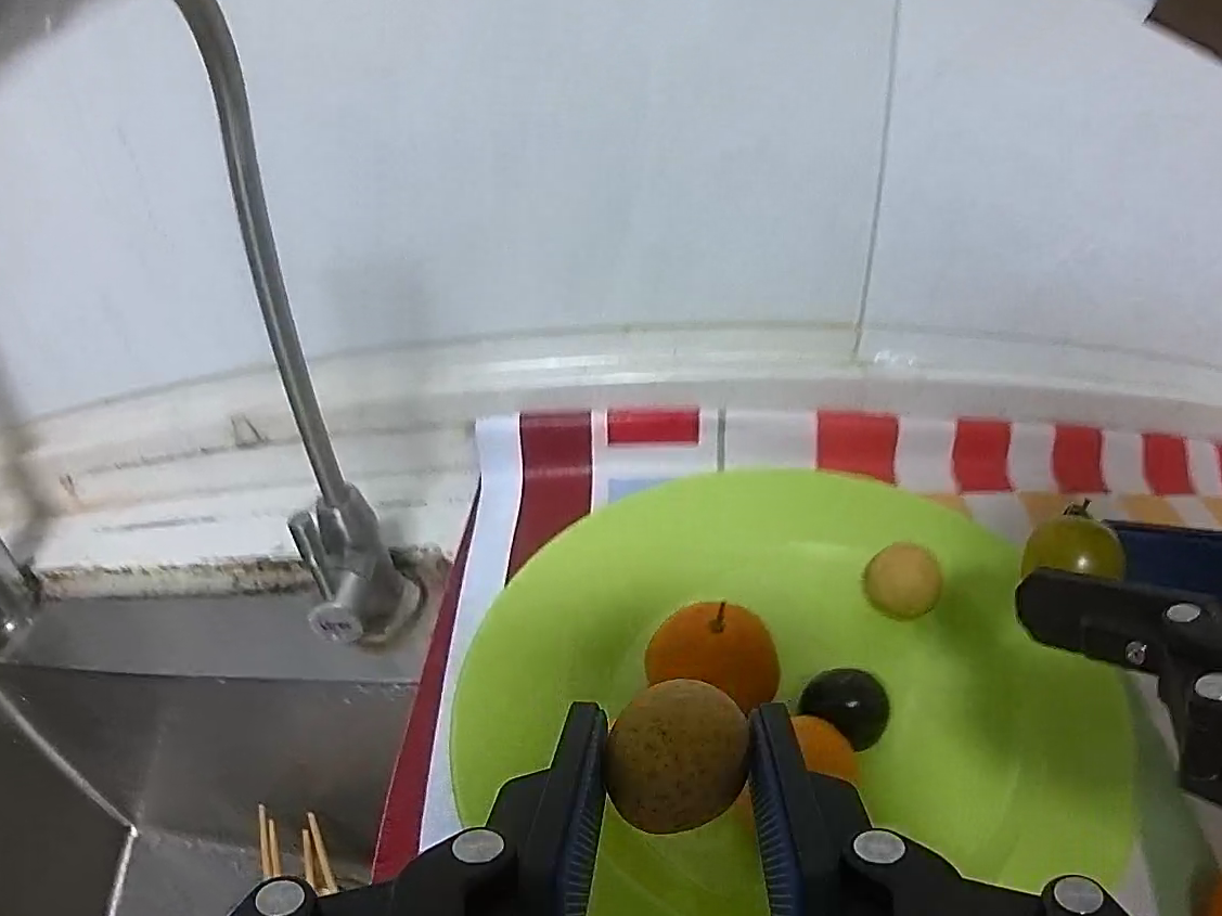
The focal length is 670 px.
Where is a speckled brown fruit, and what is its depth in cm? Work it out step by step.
Location: (674, 753)
Opposite edges: (606, 756), (746, 756)
Apparent span = 746 - 606 = 140 px
Physical span ≈ 2.4 cm
Depth = focal length × physical span / apparent span = 670 × 2.4 / 140 = 11.5 cm
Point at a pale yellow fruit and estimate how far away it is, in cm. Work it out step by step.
Location: (903, 577)
Opposite edges: (887, 614), (921, 546)
Apparent span = √((921 - 887)² + (614 - 546)²) = 76 px
Physical span ≈ 2.7 cm
Depth = focal length × physical span / apparent span = 670 × 2.7 / 76 = 23.8 cm
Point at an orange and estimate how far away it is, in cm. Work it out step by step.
Location: (711, 641)
Opposite edges: (655, 632), (780, 670)
Apparent span = √((780 - 655)² + (670 - 632)²) = 131 px
Physical span ≈ 3.8 cm
Depth = focal length × physical span / apparent span = 670 × 3.8 / 131 = 19.4 cm
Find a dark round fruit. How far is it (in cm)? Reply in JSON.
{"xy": [849, 699], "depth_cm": 18.5}
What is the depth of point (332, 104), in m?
0.197
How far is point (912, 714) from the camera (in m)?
0.205
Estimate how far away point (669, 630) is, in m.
0.191
